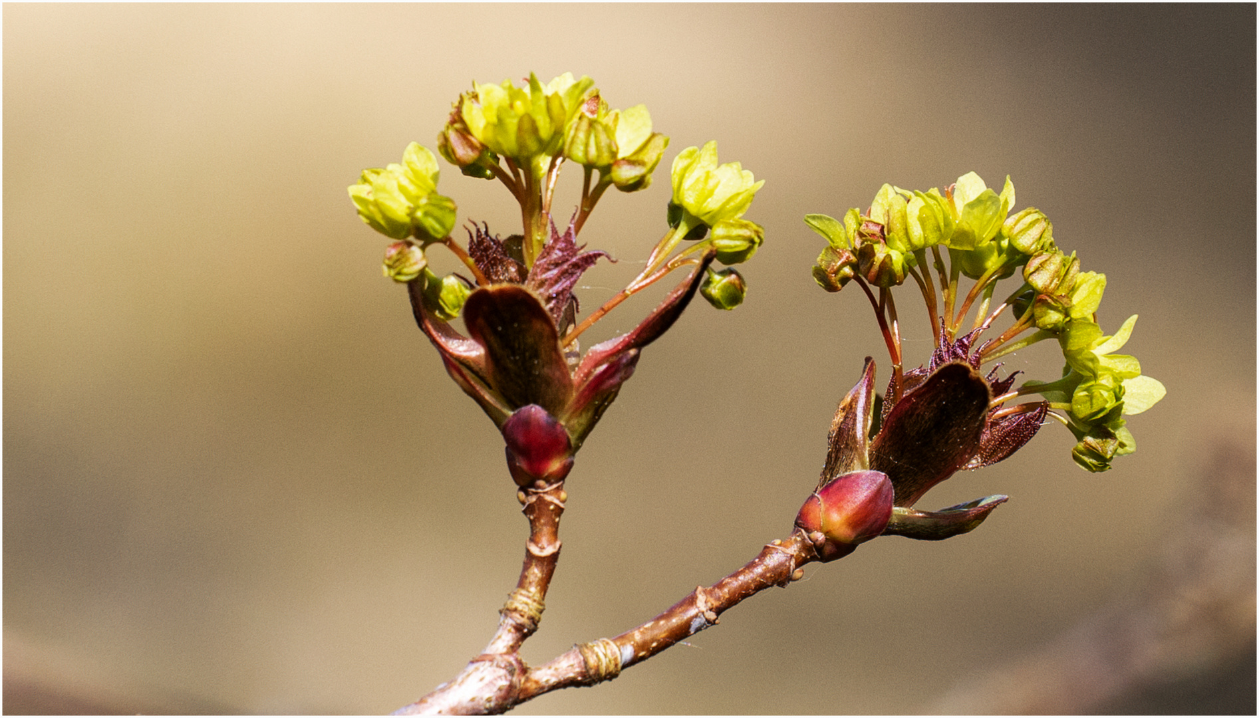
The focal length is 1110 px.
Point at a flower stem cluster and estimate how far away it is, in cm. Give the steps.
Pixel: (549, 258)
Endpoints: (511, 469), (602, 100)
Span in the image = √((602 − 511)² + (469 − 100)²) = 380 px
Real span ≈ 2.7 cm
Depth = focal length × real span / span in the image = 1110 × 2.7 / 380 = 7.9 cm
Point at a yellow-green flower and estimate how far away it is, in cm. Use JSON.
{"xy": [524, 115], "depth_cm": 7.3}
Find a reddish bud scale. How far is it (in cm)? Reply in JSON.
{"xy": [846, 512], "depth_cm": 8.1}
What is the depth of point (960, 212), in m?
0.083
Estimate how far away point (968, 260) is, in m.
0.084
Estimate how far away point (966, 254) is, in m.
0.083
